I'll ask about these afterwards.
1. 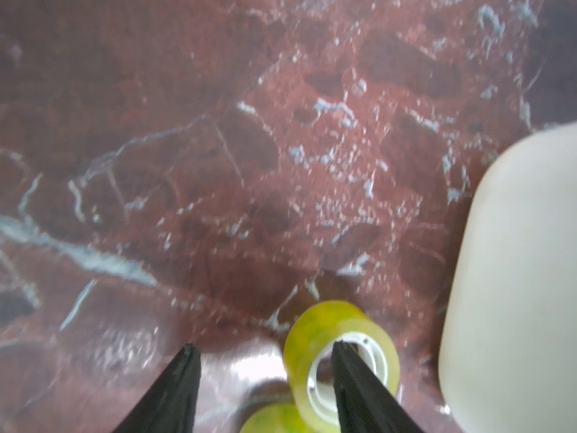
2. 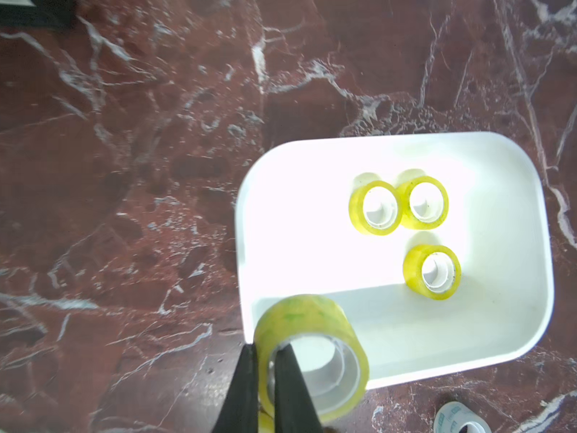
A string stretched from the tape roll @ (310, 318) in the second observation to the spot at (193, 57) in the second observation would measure 238 mm.
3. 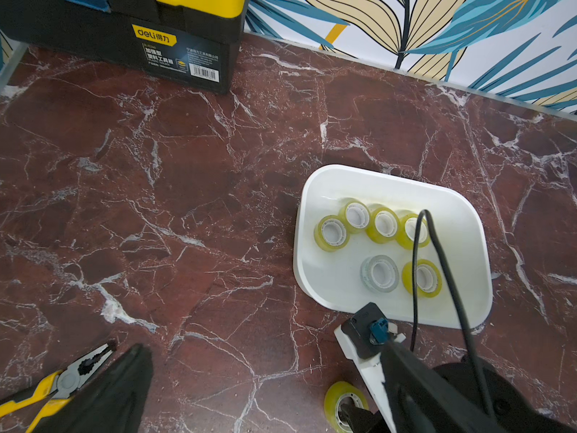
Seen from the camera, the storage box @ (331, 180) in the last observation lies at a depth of 332 mm.
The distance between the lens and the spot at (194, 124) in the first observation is 94 mm.
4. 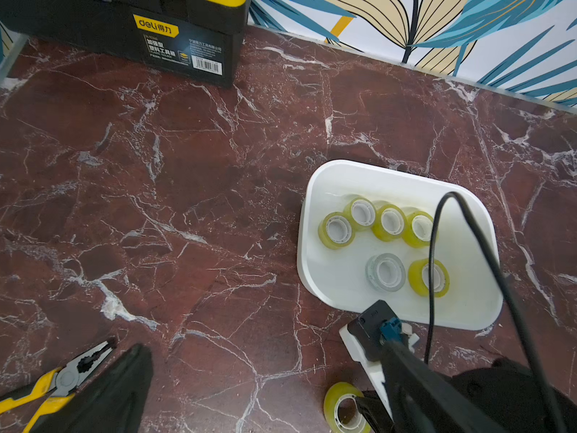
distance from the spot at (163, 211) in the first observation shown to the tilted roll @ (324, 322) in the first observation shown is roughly 79 mm
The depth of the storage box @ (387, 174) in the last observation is 322 mm.
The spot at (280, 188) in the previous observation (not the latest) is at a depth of 360 mm.
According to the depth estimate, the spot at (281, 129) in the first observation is 103 mm from the camera.
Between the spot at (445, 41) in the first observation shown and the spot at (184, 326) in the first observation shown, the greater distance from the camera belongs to the spot at (445, 41) in the first observation shown.
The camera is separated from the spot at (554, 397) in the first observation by 79 mm.
